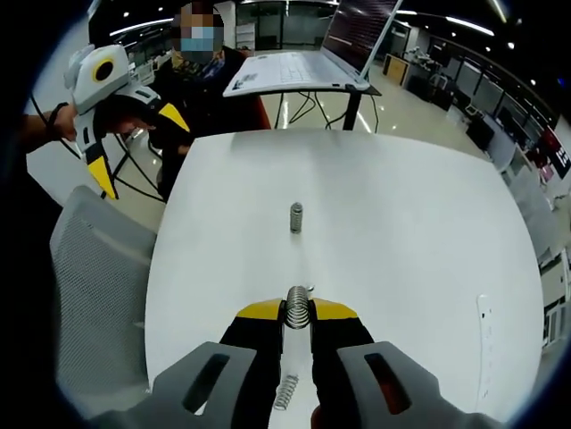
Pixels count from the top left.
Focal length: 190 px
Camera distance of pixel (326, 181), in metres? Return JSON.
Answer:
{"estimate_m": 0.326}
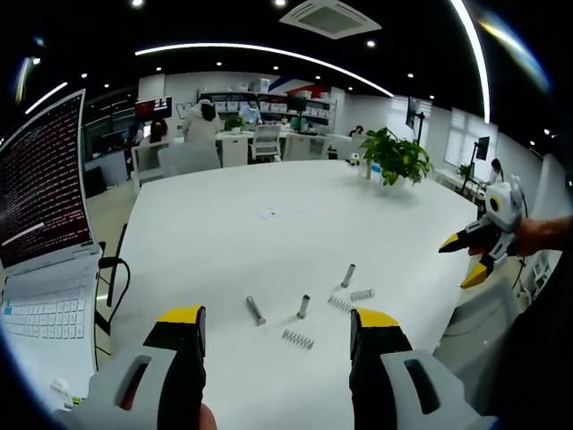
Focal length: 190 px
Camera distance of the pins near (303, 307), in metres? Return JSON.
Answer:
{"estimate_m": 0.285}
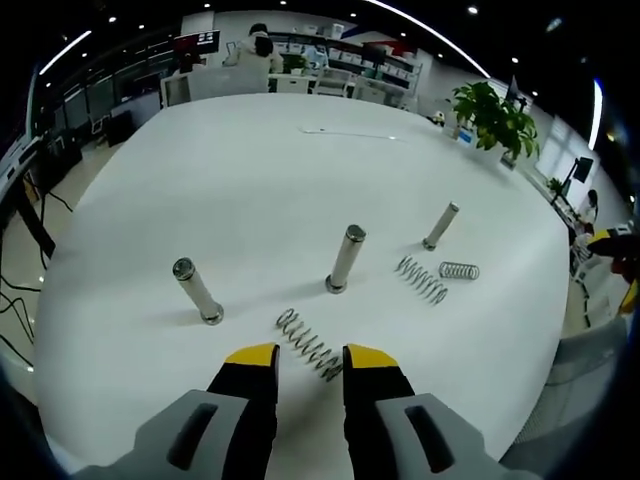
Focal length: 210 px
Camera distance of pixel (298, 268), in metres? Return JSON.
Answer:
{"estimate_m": 0.167}
